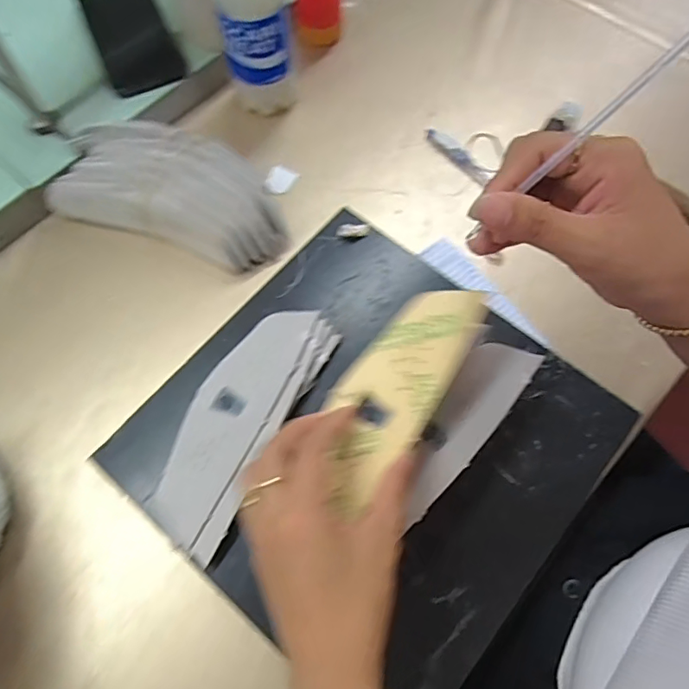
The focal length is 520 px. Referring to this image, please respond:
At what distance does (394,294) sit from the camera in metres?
0.43

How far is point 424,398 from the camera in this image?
30.7cm

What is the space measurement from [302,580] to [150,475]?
19.1cm

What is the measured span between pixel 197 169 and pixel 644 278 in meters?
0.36

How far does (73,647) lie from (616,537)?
1.340 feet

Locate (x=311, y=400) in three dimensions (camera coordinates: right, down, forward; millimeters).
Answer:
(-26, 44, 405)

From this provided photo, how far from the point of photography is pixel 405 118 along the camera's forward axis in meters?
0.55

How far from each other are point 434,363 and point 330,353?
123mm

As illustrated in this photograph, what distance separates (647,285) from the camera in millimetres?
248

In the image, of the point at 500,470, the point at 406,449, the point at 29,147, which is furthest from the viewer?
the point at 29,147

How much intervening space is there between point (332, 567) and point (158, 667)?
0.725 ft

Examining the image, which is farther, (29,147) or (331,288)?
(29,147)

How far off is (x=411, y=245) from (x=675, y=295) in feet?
0.90

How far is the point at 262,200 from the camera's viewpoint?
45.9cm

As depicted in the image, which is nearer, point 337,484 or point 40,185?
point 337,484

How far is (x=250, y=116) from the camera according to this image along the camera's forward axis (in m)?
0.54

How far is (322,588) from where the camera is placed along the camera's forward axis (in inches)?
9.48

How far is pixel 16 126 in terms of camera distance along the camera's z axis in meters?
0.51

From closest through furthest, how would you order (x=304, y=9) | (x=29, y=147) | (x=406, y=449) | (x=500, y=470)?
1. (x=406, y=449)
2. (x=500, y=470)
3. (x=29, y=147)
4. (x=304, y=9)

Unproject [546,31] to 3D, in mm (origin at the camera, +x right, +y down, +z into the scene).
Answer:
(226, -348, 588)

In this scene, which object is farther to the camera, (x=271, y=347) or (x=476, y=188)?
(x=476, y=188)

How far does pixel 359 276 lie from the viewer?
0.45 meters

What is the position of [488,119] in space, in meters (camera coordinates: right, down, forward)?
(0.149, -0.231, 0.542)
